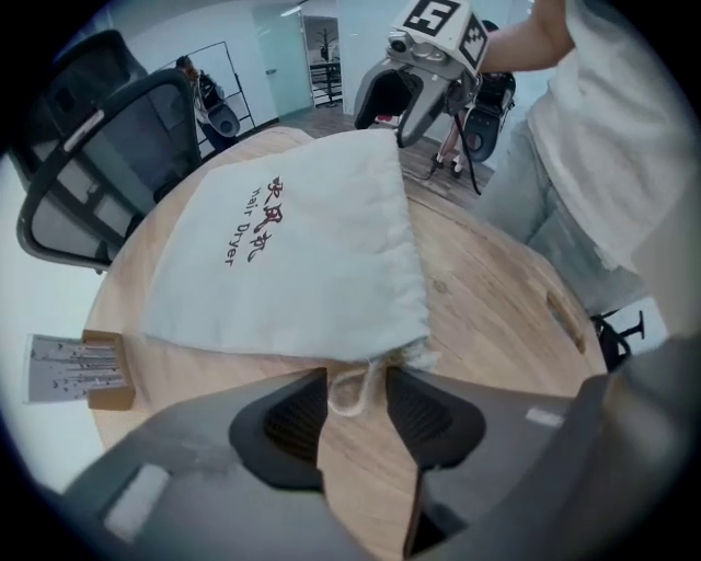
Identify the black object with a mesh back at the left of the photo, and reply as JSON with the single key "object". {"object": "office chair"}
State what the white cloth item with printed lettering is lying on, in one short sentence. It is lying on a round wooden table.
Are the camera and the bag seen at column 286, row 253 less than 8 centimeters apart? Answer yes or no. no
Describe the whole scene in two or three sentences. A white drawstring bag printed with red and dark lettering lies on a round wooden table, with gripper jaws in the foreground near its drawstring and a second gripper at its far corner. A small brown box sits at the left edge of the table, next to a black mesh office chair. A person in a white top stands at the right, and a glass door and other people are visible in the background of the room.
please estimate depth for the spot at pixel column 254, row 292 10.9 centimeters
What's the extra depth of the spot at pixel column 289, row 244 beyond the spot at pixel column 374, row 395? 2.1 centimeters
